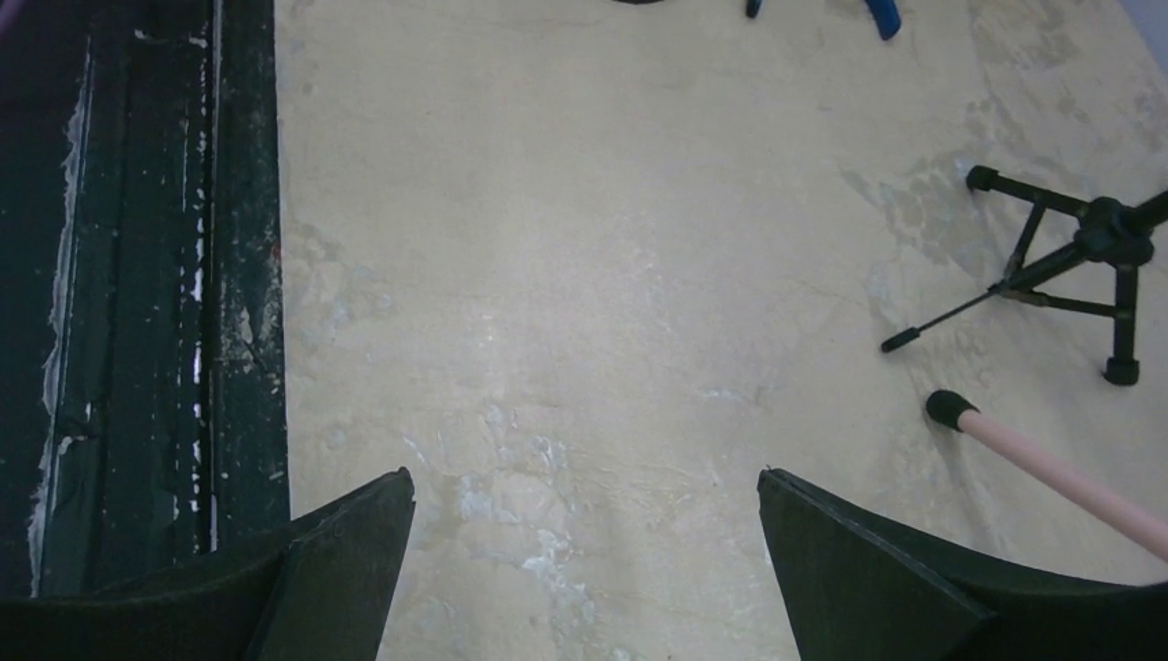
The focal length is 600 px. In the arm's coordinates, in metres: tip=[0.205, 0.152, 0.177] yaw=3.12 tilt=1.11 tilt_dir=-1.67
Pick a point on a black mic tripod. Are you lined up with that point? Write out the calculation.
Black mic tripod: pixel (1117, 226)
Where the gripper would land if it went straight down: (537, 528)
Gap right in the image ≈ 0.288 m
Gap up in the image ≈ 0.140 m
Image right, in the arm's axes = (cos(yaw), sin(yaw)) = (cos(3.12), sin(3.12)) = (-1.000, 0.022)
Image up, in the arm's axes = (-sin(yaw), cos(yaw)) = (-0.022, -1.000)
Move = gap right × image right + gap up × image up = 0.288 × (-1.000, 0.022) + 0.140 × (-0.022, -1.000) = (-0.291, -0.134) m
Goal = tip + move = (0.205, 0.152) + (-0.291, -0.134) = (-0.086, 0.018) m
Length of the move = √((-0.291)² + (-0.134)²) = 0.320 m
Lined up (within 0.02 m)? 0.320 ≥ 0.02, so no
